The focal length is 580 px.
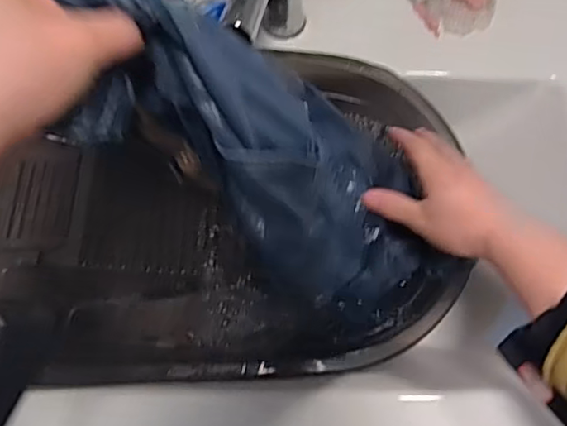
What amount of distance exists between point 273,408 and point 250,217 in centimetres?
16.8

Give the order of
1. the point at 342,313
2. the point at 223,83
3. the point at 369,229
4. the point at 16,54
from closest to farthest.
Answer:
the point at 16,54, the point at 223,83, the point at 369,229, the point at 342,313

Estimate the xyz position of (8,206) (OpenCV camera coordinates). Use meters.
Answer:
(-0.246, -0.008, 0.585)

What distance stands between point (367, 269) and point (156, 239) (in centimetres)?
22.1

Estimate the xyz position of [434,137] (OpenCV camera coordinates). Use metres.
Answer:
(0.134, -0.066, 0.495)

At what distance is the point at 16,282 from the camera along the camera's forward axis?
554mm

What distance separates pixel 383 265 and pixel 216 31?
0.25 m

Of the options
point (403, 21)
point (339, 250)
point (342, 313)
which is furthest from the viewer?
point (403, 21)

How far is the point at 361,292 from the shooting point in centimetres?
50.4

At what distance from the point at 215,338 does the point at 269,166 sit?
9.99 inches

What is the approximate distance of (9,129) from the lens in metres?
0.27

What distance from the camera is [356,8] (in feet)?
2.22

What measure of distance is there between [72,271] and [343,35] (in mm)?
392

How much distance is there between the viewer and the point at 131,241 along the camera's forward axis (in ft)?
1.94

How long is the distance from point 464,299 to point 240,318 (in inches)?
8.85

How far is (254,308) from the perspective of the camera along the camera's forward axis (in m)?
0.57

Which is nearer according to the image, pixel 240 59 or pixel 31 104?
pixel 31 104

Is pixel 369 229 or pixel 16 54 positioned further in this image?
pixel 369 229

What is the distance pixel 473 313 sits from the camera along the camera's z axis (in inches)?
22.75

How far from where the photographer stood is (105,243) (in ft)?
1.92

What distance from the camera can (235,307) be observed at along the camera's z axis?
1.883ft

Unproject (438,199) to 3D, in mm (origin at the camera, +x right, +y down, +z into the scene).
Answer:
(115, -9, 417)

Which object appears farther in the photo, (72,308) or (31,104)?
(72,308)
